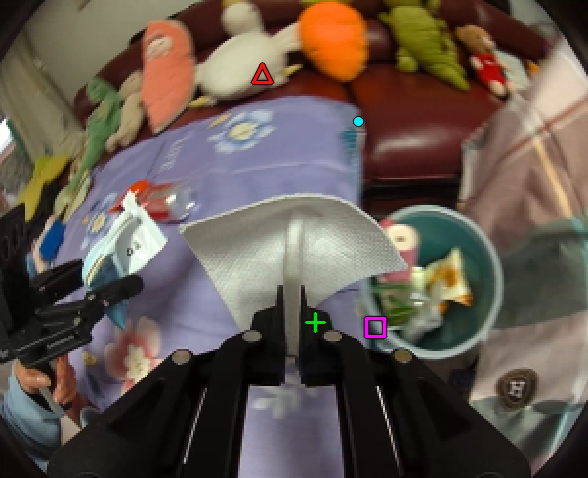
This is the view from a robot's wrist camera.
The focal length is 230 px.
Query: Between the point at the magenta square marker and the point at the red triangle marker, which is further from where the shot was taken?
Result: The point at the red triangle marker.
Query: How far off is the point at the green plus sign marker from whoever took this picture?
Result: About 8.8 centimetres.
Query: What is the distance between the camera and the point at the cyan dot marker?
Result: About 44.7 centimetres.
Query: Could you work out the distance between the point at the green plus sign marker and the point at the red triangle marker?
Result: About 64.8 centimetres.
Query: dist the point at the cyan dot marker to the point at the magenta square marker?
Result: About 42.3 centimetres.
